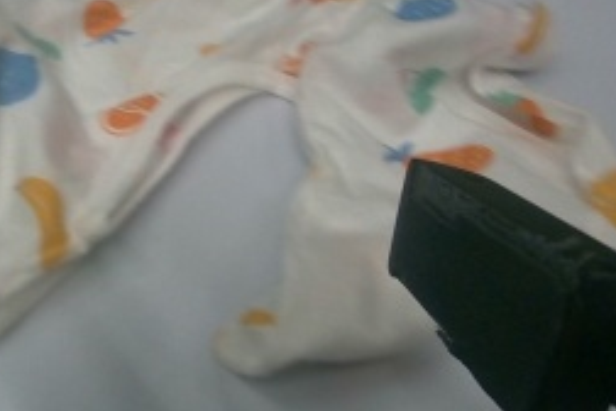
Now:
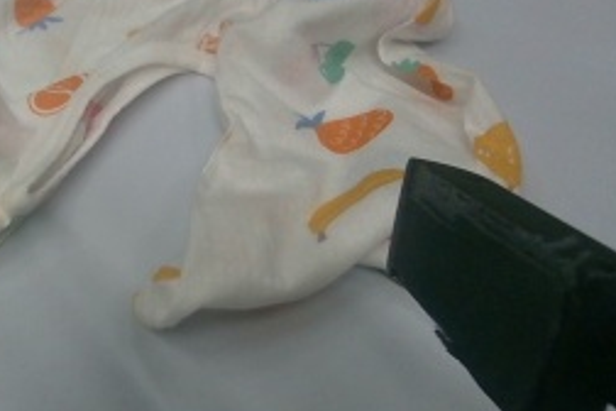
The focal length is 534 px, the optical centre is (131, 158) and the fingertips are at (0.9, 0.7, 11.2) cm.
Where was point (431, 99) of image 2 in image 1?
[532, 136]
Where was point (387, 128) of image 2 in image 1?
[486, 167]
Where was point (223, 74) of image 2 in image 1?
[307, 100]
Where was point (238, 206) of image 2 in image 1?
[329, 248]
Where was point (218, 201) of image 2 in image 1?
[309, 241]
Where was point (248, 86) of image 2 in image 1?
[333, 114]
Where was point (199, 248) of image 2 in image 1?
[292, 293]
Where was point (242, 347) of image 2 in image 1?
[334, 400]
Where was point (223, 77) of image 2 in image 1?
[307, 103]
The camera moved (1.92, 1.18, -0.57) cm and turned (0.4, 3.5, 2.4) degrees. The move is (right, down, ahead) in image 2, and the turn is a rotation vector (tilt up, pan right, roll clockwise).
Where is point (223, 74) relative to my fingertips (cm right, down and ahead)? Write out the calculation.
Match in image 1: (307, 100)
Lens distortion: small
Corrected for the turn = (307, 100) rotated by (-0.4, -3.5, -2.4) degrees = (269, 98)
Shift in x = 269 − 223 = 46 px
Pixels from centre = 269 − 131 = 138 px
Depth = (focal length × move right − pixels from centre × move ahead) / shift = (534 × 1.92 − 138 × (-0.57)) / 46 = (1025.28 − (-78.66)) / 46 = 1103.94 / 46 = 24.0 cm
Right of the camera = (x − centre x) × depth / focal length = (223 − 131) × 24.0 / 534 = 4.1 cm
Down from the camera = (y − centre y) × depth / focal length = (74 − 158) × 24.0 / 534 = -3.8 cm
From the fingertips = (right, down, depth) − fingertips = (4.1, -3.8, 24.0) − (0.9, 0.7, 11.2) = (3.2, -4.5, 12.8) cm
Between the fingers? no
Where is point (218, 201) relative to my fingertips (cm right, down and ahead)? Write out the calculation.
Match in image 1: (309, 241)
Lens distortion: small
Corrected for the turn = (309, 241) rotated by (-0.4, -3.5, -2.4) degrees = (277, 237)
Shift in x = 277 − 218 = 59 px
Pixels from centre = 277 − 131 = 146 px
Depth = (focal length × move right − pixels from centre × move ahead) / shift = (534 × 1.92 − 146 × (-0.57)) / 59 = (1025.28 − (-83.22)) / 59 = 1108.5 / 59 = 18.8 cm
Right of the camera = (x − centre x) × depth / focal length = (218 − 131) × 18.8 / 534 = 3.1 cm
Down from the camera = (y − centre y) × depth / focal length = (201 − 158) × 18.8 / 534 = 1.5 cm
From the fingertips = (right, down, depth) − fingertips = (3.1, 1.5, 18.8) − (0.9, 0.7, 11.2) = (2.2, 0.8, 7.6) cm
Between the fingers? no
